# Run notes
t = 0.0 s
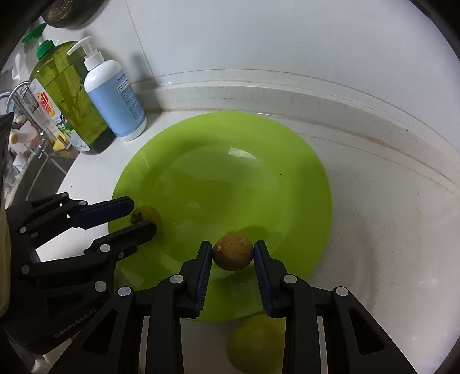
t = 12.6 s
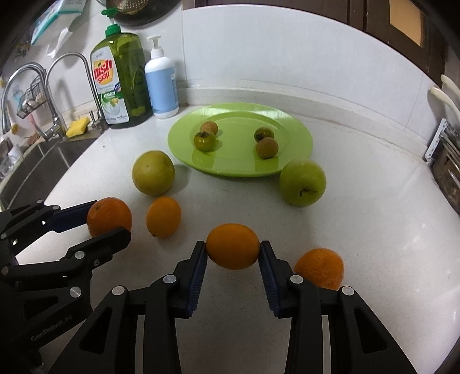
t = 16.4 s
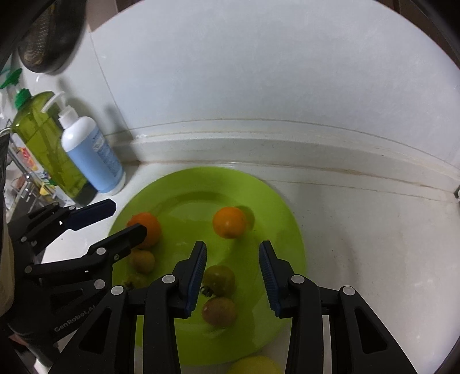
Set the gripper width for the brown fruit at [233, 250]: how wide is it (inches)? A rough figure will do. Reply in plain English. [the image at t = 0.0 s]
The true width of the brown fruit at [233, 250] is 1 inch.
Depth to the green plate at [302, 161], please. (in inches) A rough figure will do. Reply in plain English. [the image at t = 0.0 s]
The depth of the green plate at [302, 161] is 6 inches.
